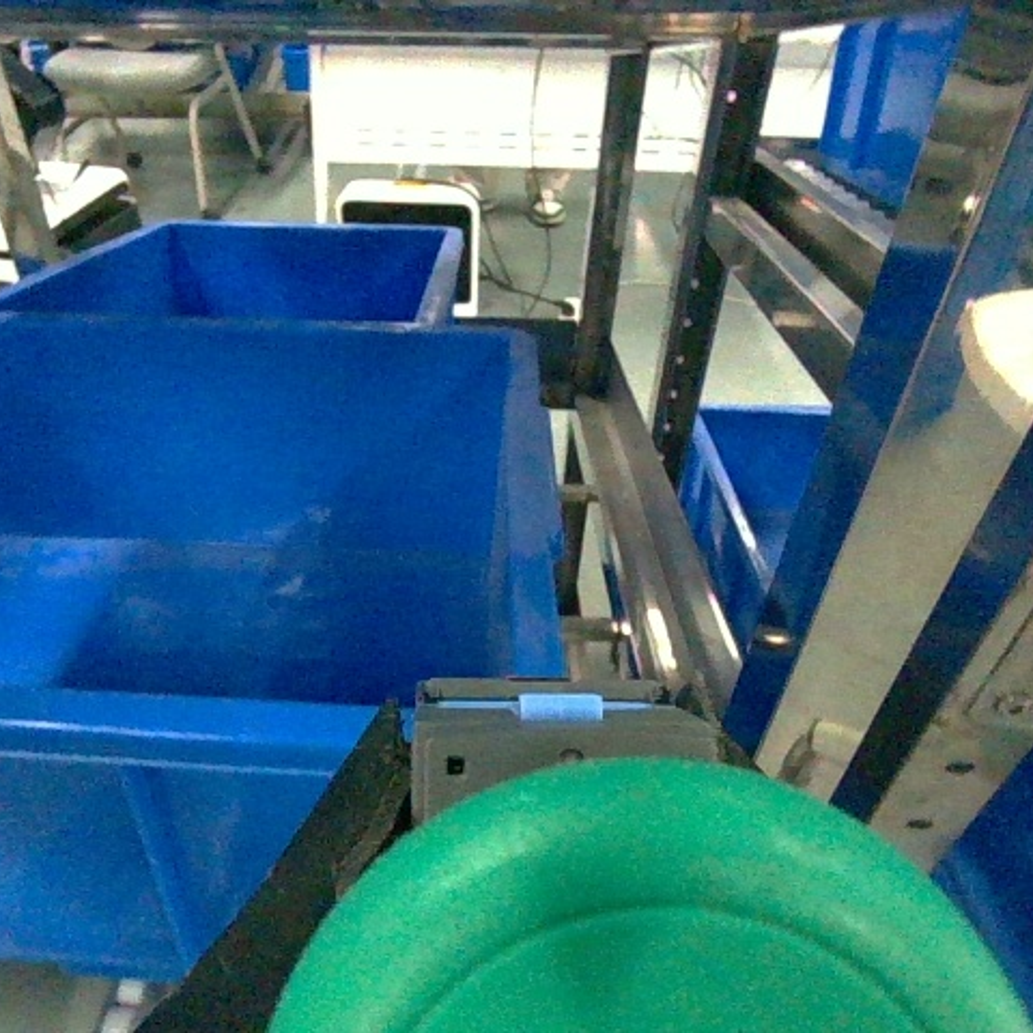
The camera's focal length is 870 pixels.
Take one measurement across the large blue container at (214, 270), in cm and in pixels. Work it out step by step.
True size ≈ 35.9 cm
Endpoints: (53, 266), (456, 276)
Size in the image = √((456 - 53)² + (276 - 266)²) = 403 px
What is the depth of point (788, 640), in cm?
30.1
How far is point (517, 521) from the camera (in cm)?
35.8
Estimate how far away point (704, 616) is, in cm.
59.9
